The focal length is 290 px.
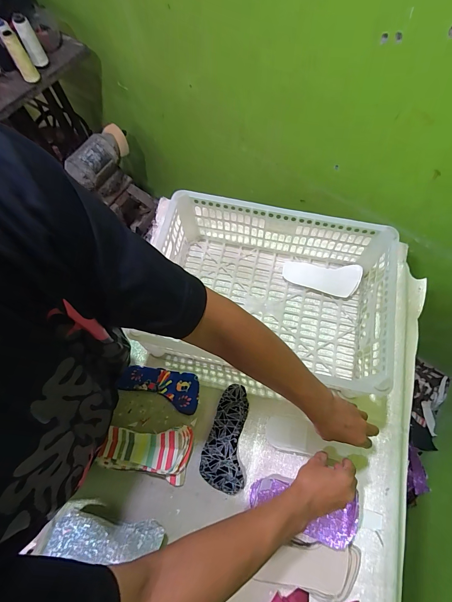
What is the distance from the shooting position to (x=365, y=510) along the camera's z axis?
49.1 centimetres

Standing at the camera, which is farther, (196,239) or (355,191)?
(355,191)

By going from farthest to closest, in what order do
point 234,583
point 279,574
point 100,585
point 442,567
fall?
point 442,567 → point 279,574 → point 234,583 → point 100,585

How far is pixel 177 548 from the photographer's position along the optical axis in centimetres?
31.7

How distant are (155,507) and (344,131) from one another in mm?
927

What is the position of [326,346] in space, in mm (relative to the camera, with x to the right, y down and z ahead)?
(217, 99, 608)

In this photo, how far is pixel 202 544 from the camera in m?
0.318

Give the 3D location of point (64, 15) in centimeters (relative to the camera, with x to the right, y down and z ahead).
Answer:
(-52.8, -94.0, 105.6)

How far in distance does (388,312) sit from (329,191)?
52.9 centimetres

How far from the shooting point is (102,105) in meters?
1.329

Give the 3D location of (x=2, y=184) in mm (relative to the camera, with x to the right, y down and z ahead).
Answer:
(-151, -78, 213)

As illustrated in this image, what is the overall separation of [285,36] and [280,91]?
4.45 inches

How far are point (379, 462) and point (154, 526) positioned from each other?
1.355 ft

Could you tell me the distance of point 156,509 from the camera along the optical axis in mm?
508

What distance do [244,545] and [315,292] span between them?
48.1 centimetres

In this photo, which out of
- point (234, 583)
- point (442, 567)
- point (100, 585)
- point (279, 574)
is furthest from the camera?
point (442, 567)

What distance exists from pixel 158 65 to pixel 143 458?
1.083 m

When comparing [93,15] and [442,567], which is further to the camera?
[93,15]

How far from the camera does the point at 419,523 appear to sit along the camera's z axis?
36.73 inches

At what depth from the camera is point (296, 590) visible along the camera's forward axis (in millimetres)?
453

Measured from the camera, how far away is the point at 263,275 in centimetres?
67.9

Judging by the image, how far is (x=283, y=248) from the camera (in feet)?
2.281

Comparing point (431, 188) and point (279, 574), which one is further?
point (431, 188)
